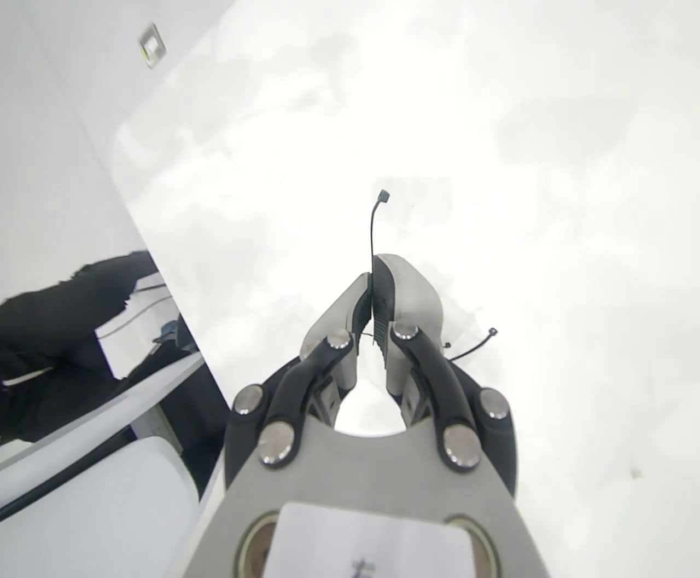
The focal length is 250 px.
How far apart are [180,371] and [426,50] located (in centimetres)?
68.3

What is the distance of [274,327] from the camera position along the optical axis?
11.10 inches

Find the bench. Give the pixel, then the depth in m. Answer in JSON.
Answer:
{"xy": [546, 165], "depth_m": 0.183}

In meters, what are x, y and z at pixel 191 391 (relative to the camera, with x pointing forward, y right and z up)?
(0.581, -0.430, -0.289)

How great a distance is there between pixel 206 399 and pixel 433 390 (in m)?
0.721

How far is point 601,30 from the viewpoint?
0.534 feet

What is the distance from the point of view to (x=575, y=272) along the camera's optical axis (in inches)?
7.44

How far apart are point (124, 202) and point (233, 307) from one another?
19.0 centimetres

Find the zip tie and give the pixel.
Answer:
(372, 235)

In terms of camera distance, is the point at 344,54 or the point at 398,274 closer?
the point at 398,274

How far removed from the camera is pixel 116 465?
296mm

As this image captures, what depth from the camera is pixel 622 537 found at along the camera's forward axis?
0.212 metres

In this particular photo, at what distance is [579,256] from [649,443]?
162mm

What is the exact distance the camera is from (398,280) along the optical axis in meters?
0.108

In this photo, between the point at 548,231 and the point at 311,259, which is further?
the point at 311,259

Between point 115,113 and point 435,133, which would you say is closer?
point 435,133

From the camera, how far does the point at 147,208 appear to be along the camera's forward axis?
295mm

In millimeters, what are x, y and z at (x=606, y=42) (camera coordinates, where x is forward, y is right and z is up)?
(163, 159, 154)

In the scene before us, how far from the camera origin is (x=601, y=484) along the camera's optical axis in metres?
0.210
